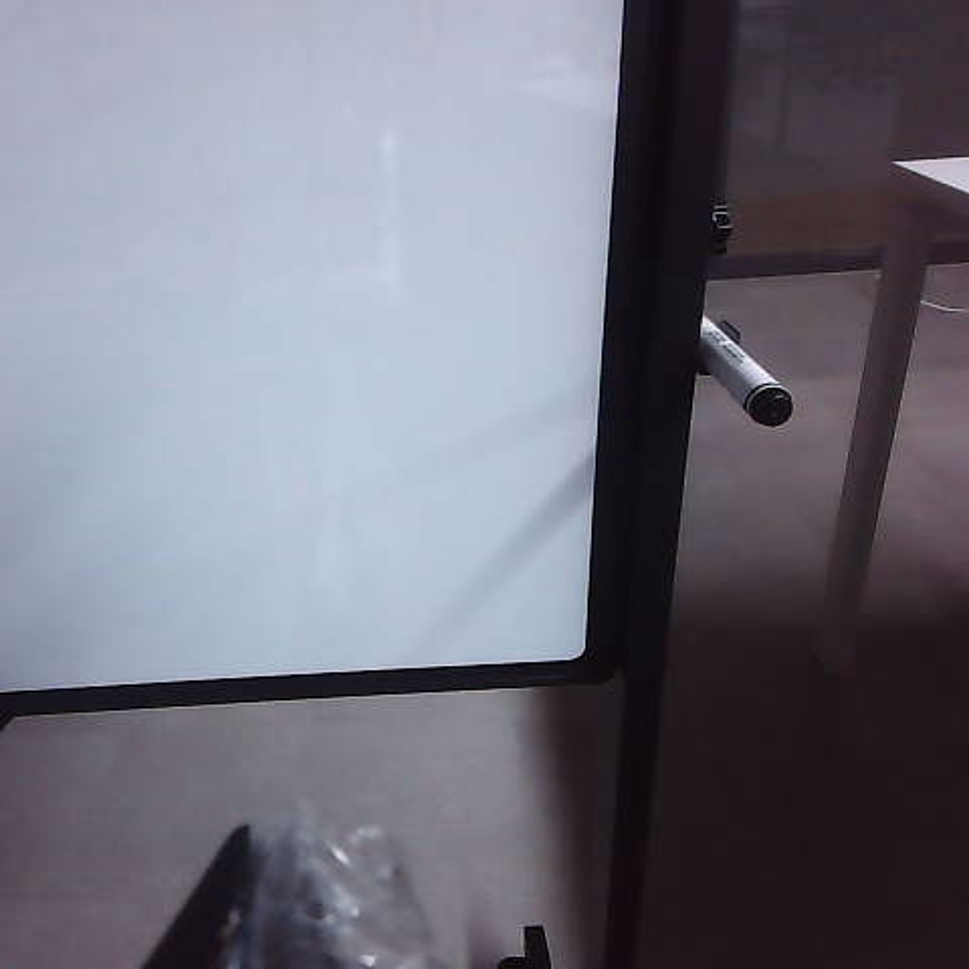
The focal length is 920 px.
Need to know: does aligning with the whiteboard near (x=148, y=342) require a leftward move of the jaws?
yes
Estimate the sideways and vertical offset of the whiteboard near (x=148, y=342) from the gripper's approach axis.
left by 8.8 cm; down by 8.0 cm
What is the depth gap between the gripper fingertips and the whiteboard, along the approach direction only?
31.8 cm
